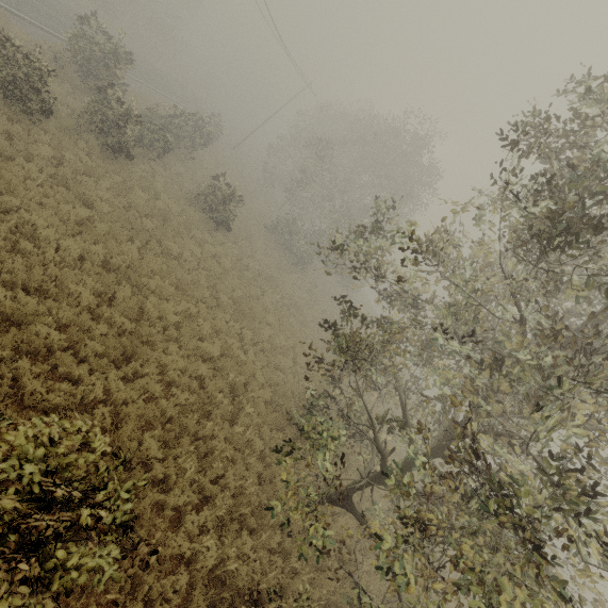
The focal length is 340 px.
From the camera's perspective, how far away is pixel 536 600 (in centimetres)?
346

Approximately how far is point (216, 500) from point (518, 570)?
631cm

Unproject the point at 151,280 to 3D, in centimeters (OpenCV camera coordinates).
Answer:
(-520, -79, 1153)

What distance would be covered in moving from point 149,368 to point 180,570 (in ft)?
15.7

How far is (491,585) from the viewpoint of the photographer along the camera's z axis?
395 cm

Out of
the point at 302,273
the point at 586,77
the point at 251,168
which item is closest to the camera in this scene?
the point at 586,77

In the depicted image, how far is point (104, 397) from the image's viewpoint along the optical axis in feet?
25.1

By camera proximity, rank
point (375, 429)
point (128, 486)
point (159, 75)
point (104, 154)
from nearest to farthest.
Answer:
point (128, 486) < point (375, 429) < point (104, 154) < point (159, 75)

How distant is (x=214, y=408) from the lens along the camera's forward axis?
33.3 ft

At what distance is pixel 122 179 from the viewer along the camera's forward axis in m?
14.9

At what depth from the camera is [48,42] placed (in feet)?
62.2

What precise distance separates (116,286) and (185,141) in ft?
55.2

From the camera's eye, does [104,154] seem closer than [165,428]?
No

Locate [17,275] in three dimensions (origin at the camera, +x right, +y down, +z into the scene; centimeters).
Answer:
(-684, -68, 803)

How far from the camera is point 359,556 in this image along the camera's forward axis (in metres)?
10.7

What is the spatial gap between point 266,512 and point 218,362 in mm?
5083

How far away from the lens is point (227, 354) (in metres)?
12.8

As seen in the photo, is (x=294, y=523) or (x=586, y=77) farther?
(x=294, y=523)

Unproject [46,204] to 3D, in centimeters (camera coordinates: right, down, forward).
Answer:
(-789, -302, 1034)

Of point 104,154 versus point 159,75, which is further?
point 159,75

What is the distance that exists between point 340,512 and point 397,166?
79.8 feet
